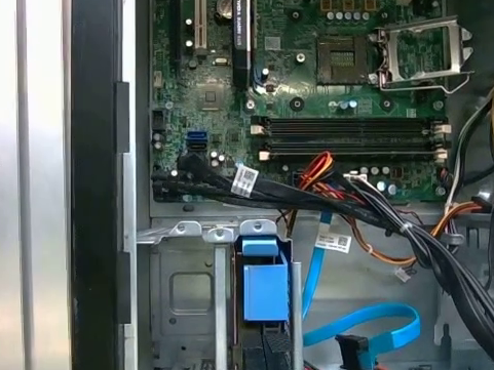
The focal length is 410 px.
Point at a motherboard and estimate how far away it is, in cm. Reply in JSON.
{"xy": [321, 48], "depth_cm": 33.7}
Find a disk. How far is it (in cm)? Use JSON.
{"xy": [265, 289], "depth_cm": 19.3}
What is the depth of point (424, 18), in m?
0.339
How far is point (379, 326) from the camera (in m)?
0.349
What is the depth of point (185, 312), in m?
0.344
